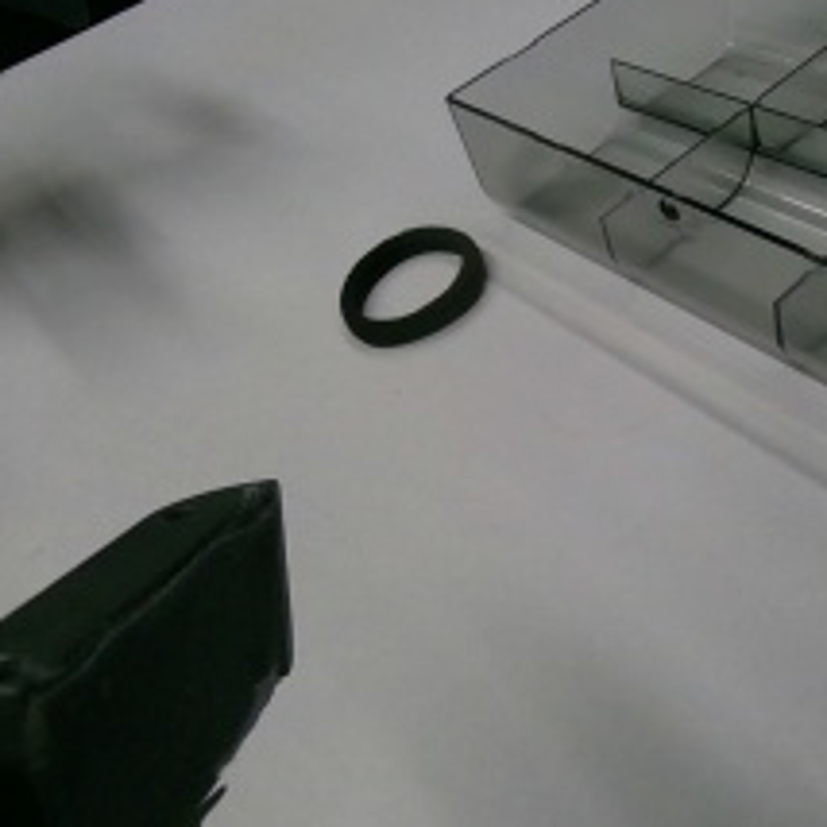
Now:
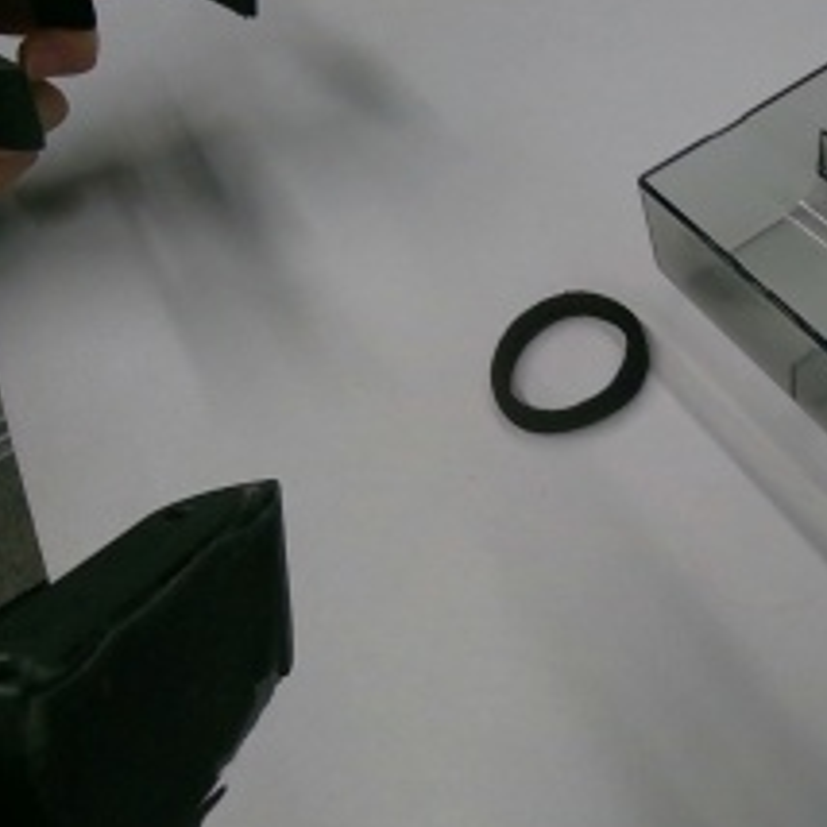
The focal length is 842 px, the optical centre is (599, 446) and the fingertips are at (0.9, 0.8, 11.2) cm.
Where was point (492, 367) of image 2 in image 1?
[342, 300]
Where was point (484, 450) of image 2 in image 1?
[345, 370]
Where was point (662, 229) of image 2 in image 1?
[474, 140]
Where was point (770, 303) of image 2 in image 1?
[577, 159]
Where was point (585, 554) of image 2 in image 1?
[441, 428]
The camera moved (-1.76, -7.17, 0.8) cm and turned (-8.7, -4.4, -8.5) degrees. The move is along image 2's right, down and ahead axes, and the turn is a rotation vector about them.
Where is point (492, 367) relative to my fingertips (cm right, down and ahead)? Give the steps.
In image 1: (342, 300)
Lens distortion: small
Without the rotation = (342, 300) rotated by (8.7, 4.4, 8.5) degrees = (436, 135)
Shift in y = 135 - 367 = -232 px
Pixels from centre = 135 - 446 = -311 px
Depth = (focal length * move down - pixels from centre * move ahead) / shift = (842 * (-7.17) - (-311) * 0.8) / (-232) = (-6037.14 - (-248.8)) / (-232) = -5788.34 / (-232) = 24.9 cm
Right of the camera = (x - centre x) * depth / focal length = (492 - 599) * 24.9 / 842 = -3.2 cm
Down from the camera = (y - centre y) * depth / focal length = (367 - 446) * 24.9 / 842 = -2.3 cm
Offset = (right, down, depth) - fingertips = (-3.2, -2.3, 24.9) - (0.9, 0.8, 11.2) = (-4.1, -3.1, 13.7) cm
Between the fingers? no
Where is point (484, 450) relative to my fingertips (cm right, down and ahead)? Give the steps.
In image 1: (345, 370)
Lens distortion: small
Without the rotation = (345, 370) rotated by (8.7, 4.4, 8.5) degrees = (431, 209)
Shift in y = 209 - 450 = -241 px
Pixels from centre = 209 - 446 = -237 px
Depth = (focal length * move down - pixels from centre * move ahead) / shift = (842 * (-7.17) - (-237) * 0.8) / (-241) = (-6037.14 - (-189.6)) / (-241) = -5847.54 / (-241) = 24.3 cm
Right of the camera = (x - centre x) * depth / focal length = (484 - 599) * 24.3 / 842 = -3.3 cm
Down from the camera = (y - centre y) * depth / focal length = (450 - 446) * 24.3 / 842 = 0.1 cm
Offset = (right, down, depth) - fingertips = (-3.3, 0.1, 24.3) - (0.9, 0.8, 11.2) = (-4.2, -0.7, 13.1) cm
Between the fingers? no
